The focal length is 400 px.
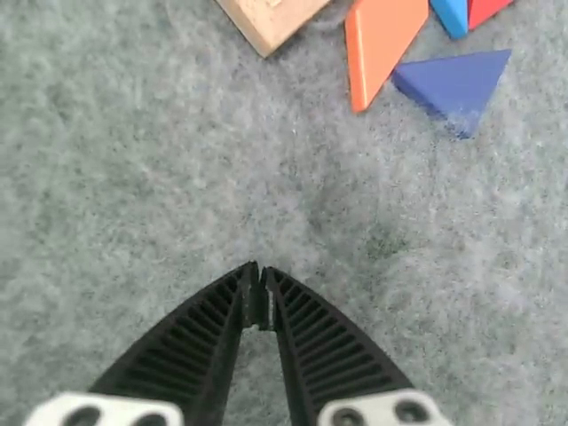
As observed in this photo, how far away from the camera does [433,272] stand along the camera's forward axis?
0.171 m

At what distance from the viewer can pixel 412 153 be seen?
16.5 cm

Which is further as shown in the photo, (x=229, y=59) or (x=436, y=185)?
(x=436, y=185)

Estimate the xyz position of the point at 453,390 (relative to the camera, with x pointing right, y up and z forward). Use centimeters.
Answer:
(7.1, -7.9, 17.8)

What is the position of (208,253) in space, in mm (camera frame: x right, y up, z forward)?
(-27, -13, 128)

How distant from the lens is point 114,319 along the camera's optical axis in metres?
0.117

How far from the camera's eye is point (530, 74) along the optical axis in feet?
0.636

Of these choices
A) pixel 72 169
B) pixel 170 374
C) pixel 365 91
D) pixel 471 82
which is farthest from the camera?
pixel 471 82

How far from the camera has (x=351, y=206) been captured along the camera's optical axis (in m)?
0.152

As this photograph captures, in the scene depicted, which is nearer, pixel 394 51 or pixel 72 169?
pixel 72 169

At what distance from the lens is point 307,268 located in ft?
0.473

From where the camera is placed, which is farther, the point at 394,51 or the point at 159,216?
the point at 394,51

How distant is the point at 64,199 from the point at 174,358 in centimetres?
5.7

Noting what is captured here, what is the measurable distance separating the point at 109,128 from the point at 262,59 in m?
0.054

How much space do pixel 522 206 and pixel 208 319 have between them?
16.4 centimetres

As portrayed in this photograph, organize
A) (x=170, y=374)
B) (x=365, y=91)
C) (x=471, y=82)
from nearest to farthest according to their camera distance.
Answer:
(x=170, y=374)
(x=365, y=91)
(x=471, y=82)

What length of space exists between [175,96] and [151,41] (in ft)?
0.055

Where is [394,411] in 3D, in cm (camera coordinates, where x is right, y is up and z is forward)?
(1.8, -3.6, 7.3)

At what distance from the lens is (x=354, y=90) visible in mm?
148

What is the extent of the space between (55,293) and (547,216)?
0.215 metres

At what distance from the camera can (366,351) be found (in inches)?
3.54

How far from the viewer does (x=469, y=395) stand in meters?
0.183

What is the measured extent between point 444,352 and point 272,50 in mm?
142
